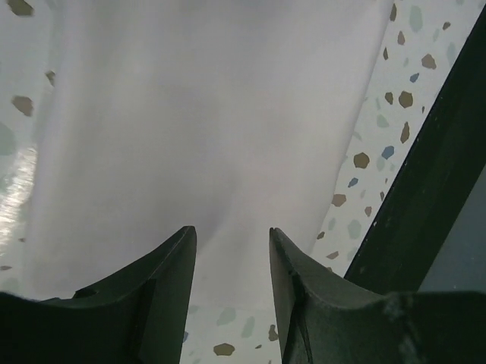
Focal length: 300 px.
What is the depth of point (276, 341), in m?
0.274
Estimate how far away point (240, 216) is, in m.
0.225
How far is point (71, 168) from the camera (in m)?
0.174
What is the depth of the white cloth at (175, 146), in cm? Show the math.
Physical span ≈ 21.4 cm
Opposite edges: (42, 140), (343, 155)
Span in pixels = √((343 - 42)² + (155 - 140)²) = 301 px
Distance from the camera = focal length · physical span / span in pixels = 300 · 21.4 / 301 = 21.3 cm
